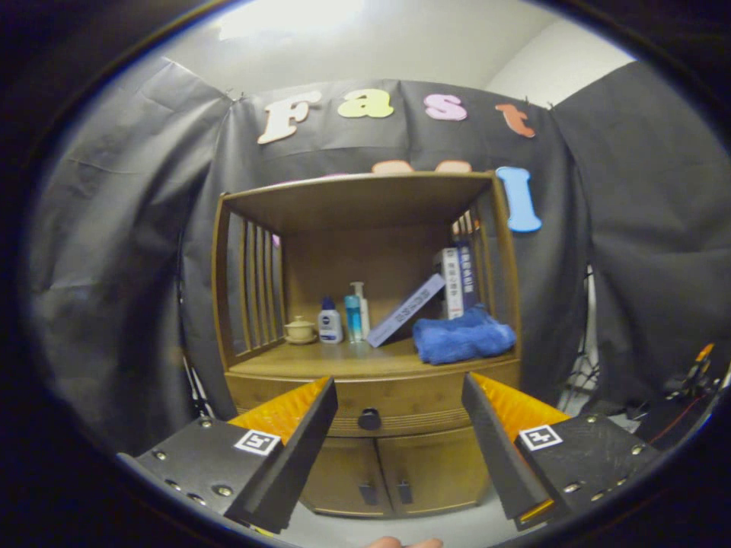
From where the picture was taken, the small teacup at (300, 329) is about 65 cm away.
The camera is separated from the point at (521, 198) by 77 cm.
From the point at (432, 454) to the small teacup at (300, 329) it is 48 cm.
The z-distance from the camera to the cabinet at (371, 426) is 32 cm.
